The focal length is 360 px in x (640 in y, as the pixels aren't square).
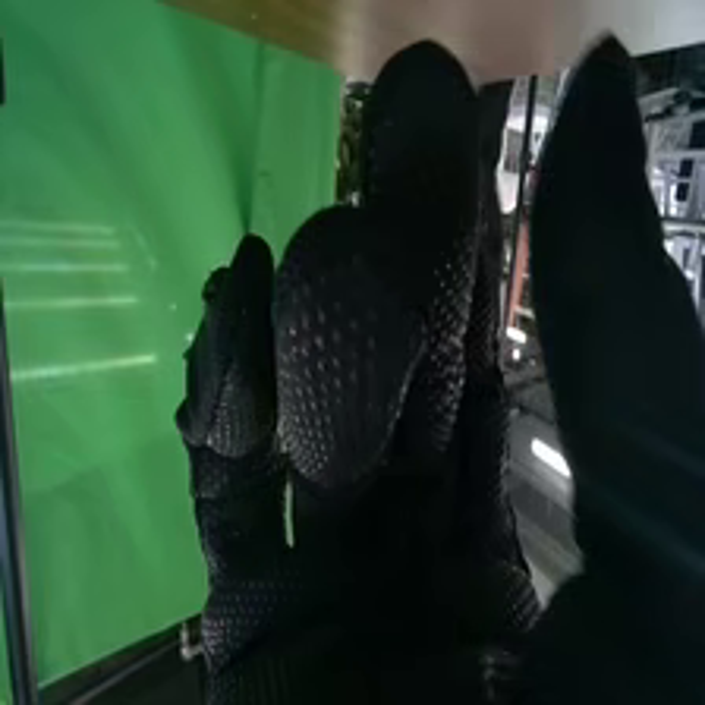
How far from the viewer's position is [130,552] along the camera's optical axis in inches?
48.01

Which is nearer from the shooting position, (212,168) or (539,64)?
(539,64)

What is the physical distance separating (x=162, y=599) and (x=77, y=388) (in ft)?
1.692

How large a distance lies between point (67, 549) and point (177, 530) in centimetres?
31.7

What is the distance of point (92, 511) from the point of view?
1145 millimetres

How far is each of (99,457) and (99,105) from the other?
60.5 centimetres

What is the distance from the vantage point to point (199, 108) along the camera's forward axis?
3.541ft

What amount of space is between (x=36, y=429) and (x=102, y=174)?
0.466 m

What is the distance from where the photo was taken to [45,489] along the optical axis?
1071 millimetres

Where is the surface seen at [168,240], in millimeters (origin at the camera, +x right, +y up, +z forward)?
(-586, 192, 1105)

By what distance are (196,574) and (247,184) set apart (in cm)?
82.8

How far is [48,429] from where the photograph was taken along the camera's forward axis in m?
1.046

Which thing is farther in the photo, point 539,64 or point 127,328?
point 127,328

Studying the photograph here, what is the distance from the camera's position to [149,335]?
1129 millimetres

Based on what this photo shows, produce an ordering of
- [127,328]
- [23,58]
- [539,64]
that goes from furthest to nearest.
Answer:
[127,328] > [23,58] > [539,64]

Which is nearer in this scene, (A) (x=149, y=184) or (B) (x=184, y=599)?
(A) (x=149, y=184)

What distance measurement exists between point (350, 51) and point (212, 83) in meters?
0.873

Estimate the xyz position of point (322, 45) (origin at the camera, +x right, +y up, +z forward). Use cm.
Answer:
(-3.5, 18.2, 37.6)

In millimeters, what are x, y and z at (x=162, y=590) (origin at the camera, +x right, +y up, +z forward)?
(-702, -489, 1279)

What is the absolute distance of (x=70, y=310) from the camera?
3.340 ft

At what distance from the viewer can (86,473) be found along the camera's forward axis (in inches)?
44.00

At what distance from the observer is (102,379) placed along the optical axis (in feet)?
3.573

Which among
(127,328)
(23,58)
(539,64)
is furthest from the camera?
(127,328)
